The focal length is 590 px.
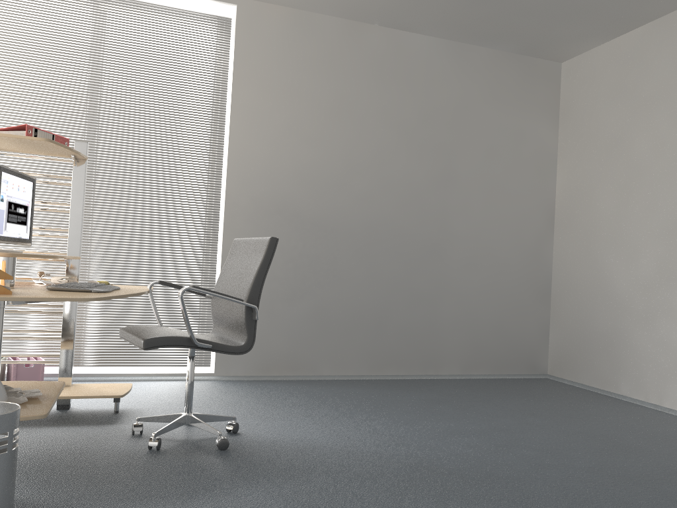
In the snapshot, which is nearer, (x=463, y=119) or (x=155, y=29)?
(x=155, y=29)

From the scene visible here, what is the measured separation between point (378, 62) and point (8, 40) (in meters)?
2.80

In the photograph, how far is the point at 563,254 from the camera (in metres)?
5.42

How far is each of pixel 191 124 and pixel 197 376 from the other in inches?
76.3

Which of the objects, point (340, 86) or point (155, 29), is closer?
point (155, 29)

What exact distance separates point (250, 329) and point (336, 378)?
2.04 m

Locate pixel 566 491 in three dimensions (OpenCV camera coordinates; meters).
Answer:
(0.98, 1.02, 2.53)

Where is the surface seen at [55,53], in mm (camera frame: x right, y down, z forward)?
(-2043, -1446, 4238)

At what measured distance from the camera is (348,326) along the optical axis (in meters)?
4.87

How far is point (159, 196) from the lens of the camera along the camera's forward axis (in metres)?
4.46

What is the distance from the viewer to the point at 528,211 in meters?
5.46

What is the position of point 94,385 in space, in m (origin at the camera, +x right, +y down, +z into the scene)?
(-1.44, 0.77, 3.46)

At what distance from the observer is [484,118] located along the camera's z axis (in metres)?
5.32

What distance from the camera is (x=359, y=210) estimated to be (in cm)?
492

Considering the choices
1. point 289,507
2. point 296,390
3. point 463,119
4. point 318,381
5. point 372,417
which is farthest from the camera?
point 463,119

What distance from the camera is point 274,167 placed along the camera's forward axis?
15.4ft

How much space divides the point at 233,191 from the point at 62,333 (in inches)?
67.1

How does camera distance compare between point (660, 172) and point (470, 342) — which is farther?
point (470, 342)

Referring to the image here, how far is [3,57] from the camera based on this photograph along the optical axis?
13.5ft

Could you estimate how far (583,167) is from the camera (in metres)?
5.24

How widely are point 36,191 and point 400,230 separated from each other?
2.83 m

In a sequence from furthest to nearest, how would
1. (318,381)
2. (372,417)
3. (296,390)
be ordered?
(318,381), (296,390), (372,417)

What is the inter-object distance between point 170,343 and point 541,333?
153 inches
